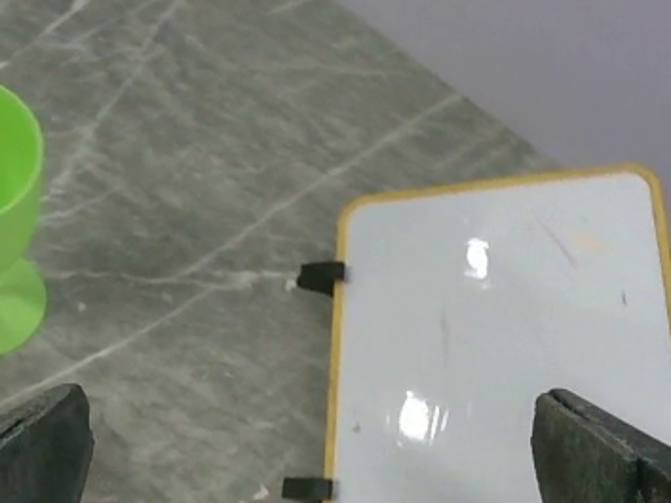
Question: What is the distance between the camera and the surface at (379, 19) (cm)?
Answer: 66.1 centimeters

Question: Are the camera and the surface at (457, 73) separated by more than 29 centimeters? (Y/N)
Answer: Y

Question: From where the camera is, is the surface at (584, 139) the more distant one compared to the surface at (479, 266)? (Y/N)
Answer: Y

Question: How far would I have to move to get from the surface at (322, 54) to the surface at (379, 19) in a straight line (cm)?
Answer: 6.5 centimeters

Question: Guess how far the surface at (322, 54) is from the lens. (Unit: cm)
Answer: 63.6 centimeters

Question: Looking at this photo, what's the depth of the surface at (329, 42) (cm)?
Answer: 64.4 centimeters

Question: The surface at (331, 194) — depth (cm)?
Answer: 57.4 centimeters

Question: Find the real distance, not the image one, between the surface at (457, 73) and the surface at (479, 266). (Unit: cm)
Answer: 23.6 centimeters

